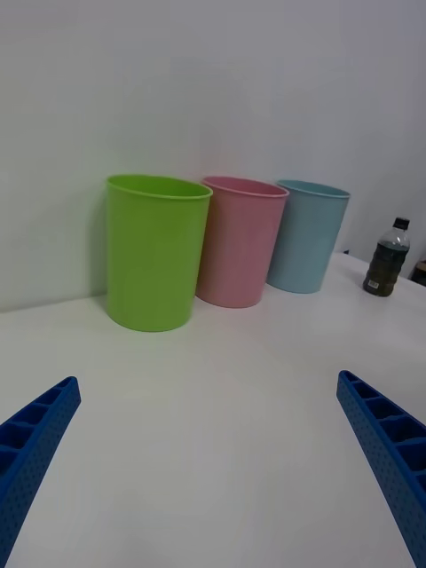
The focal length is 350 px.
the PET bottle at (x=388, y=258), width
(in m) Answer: 0.064 meters
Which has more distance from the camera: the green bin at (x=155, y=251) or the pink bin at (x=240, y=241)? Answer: the pink bin
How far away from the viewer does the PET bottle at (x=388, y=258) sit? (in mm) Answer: 751 millimeters
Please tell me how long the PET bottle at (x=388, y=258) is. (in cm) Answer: 18.1 centimeters
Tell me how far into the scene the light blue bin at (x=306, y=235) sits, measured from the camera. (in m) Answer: 0.680 meters
